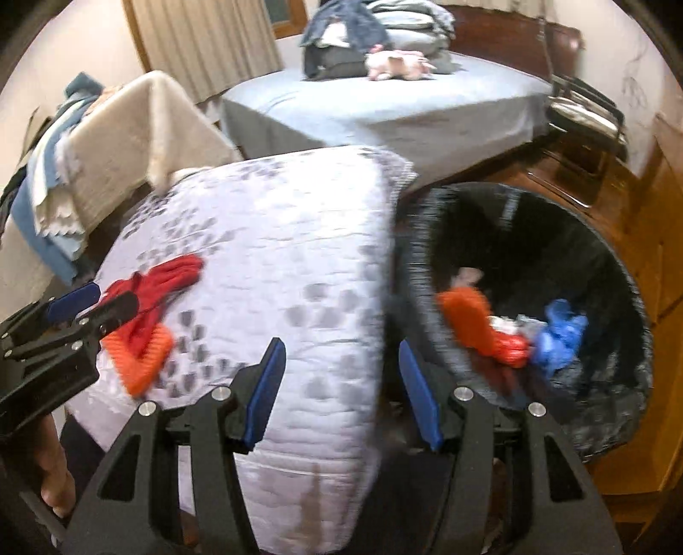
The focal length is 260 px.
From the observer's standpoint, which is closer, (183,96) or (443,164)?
(183,96)

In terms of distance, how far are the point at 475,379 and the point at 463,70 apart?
1.695 m

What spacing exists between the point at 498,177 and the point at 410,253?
4.095 ft

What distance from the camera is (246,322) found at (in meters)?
0.262

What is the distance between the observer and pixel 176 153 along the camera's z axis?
1.646 feet

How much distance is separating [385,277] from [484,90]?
1.134m

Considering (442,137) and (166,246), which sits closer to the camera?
(166,246)

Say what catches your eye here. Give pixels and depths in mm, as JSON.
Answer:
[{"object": "black-lined trash bin", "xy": [533, 239], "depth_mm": 307}]

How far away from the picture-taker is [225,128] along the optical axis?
1750mm

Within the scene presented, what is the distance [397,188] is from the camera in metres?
0.470

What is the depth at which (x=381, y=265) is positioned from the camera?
0.968 feet

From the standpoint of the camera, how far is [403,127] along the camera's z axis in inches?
27.10

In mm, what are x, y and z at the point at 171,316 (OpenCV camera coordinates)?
(-222, 46, 283)

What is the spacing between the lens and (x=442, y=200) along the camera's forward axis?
0.273 metres

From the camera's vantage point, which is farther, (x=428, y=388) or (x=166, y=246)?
(x=166, y=246)

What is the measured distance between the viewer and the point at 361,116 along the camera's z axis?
24.99 inches

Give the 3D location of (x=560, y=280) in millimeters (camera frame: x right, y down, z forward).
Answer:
(323, 0, 293)

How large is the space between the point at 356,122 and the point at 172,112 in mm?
488
